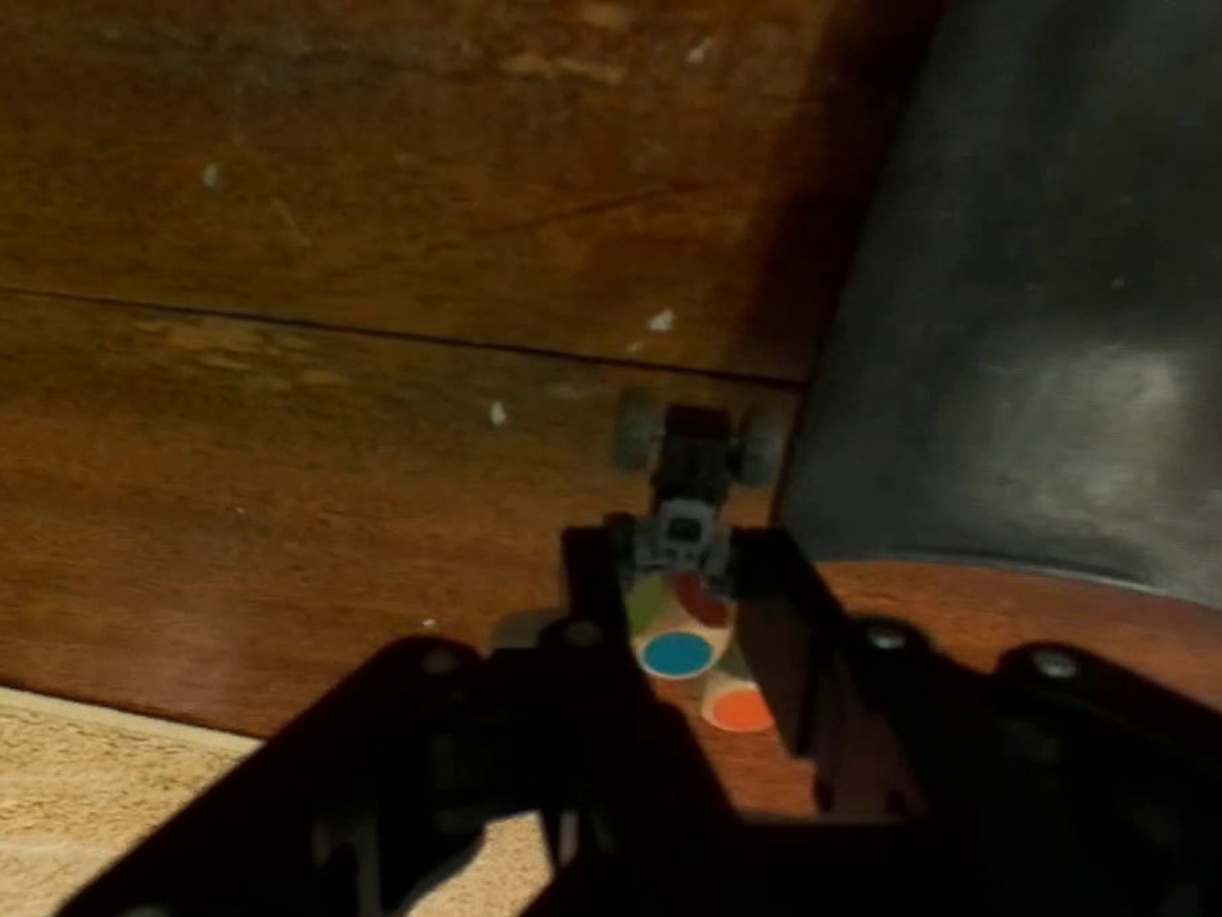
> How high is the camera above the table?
0.166 m
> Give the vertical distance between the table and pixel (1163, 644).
0.000 m
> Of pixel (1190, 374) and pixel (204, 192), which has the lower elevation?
pixel (204, 192)
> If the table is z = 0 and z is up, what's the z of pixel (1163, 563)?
0.033 m
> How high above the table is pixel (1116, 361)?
0.023 m
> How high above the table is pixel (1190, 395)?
0.024 m
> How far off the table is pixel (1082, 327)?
0.022 m
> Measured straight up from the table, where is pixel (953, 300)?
0.025 m
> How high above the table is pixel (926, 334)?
0.026 m
